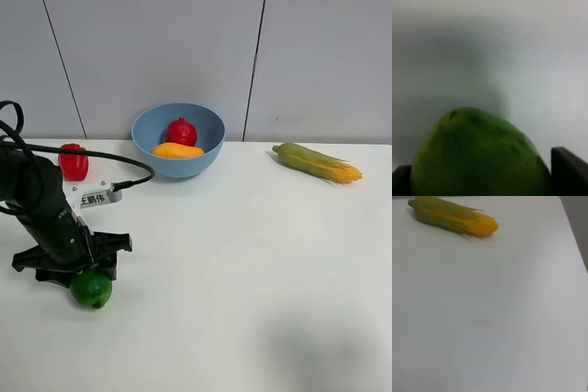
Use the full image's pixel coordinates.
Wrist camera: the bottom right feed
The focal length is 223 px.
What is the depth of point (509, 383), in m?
0.315
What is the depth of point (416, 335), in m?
0.352
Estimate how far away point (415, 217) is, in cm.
52.3
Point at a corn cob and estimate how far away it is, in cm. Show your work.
Position in the image: (453, 215)
Endpoints: (408, 203), (496, 230)
Size in the image = √((496 − 408)² + (230 − 203)²) = 92 px
Real size ≈ 20.7 cm
Depth = focal length × real size ÷ size in the image = 223 × 20.7 ÷ 92 = 50.2 cm
